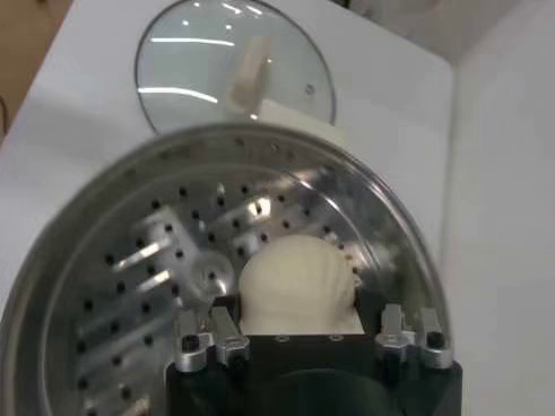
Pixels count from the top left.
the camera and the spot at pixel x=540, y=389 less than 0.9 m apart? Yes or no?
Yes.

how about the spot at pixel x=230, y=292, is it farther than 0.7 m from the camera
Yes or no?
No.

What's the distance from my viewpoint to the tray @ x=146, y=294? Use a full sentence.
In camera coordinates, the tray @ x=146, y=294 has a depth of 0.287 m.

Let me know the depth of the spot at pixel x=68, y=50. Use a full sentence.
Along the camera's viewing axis, the spot at pixel x=68, y=50 is 0.473 m out.

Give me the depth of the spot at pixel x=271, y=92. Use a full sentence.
The camera is separated from the spot at pixel x=271, y=92 by 0.549 m.

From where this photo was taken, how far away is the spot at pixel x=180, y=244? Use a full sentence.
In this image, the depth of the spot at pixel x=180, y=244 is roughly 0.305 m.

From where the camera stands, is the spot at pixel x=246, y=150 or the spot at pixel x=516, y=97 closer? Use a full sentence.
Of the spot at pixel x=246, y=150 and the spot at pixel x=516, y=97, the shallower in depth is the spot at pixel x=246, y=150.

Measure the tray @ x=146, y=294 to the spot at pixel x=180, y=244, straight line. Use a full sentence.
Measured in 3D, the distance from the tray @ x=146, y=294 to the spot at pixel x=180, y=244 is 0.046 m.

